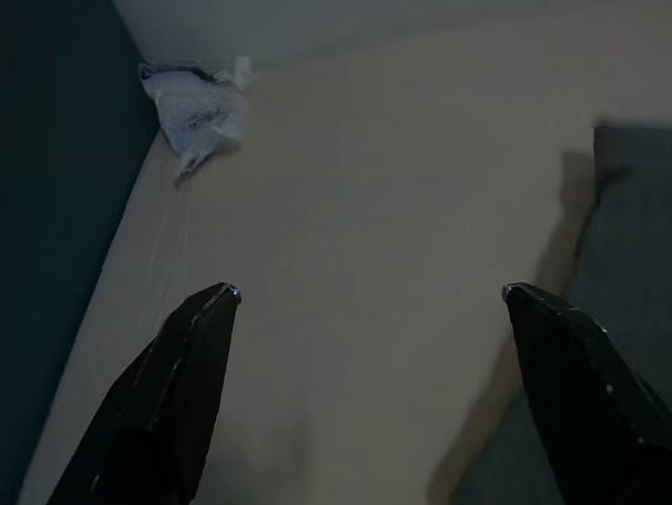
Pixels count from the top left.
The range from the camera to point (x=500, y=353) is 39 centimetres.
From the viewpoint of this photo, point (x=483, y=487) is 30 centimetres away.
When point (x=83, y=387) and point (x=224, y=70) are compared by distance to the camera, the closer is point (x=83, y=387).
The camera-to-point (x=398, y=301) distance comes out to 46 centimetres.
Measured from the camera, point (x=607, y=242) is 34 centimetres away.
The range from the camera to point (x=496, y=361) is 39 centimetres.
